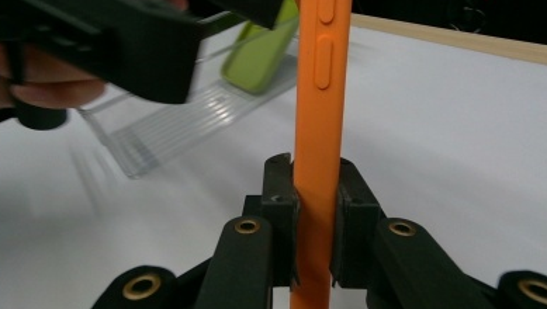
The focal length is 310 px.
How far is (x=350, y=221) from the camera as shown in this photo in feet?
0.238

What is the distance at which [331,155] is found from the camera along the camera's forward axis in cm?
7.7

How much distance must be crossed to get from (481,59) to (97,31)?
37.6 cm

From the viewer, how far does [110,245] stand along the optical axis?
0.220 meters

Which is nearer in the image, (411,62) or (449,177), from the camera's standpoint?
(449,177)

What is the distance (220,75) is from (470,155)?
29.2 cm

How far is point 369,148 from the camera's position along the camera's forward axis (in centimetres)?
25.2

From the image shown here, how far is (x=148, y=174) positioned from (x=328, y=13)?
0.794 feet

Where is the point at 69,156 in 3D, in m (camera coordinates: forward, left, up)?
(0.313, 0.208, -0.002)

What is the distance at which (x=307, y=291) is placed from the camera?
0.087 metres

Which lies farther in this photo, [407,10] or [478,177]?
[407,10]

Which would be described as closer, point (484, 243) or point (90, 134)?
point (484, 243)

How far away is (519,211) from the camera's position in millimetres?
187

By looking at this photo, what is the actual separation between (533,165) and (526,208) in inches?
1.69

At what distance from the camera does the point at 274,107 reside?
32.1 cm

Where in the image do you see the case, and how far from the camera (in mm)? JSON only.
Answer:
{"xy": [318, 120], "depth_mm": 74}

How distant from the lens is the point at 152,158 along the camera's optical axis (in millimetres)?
286

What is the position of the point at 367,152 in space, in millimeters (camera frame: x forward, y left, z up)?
(249, -77, 2)
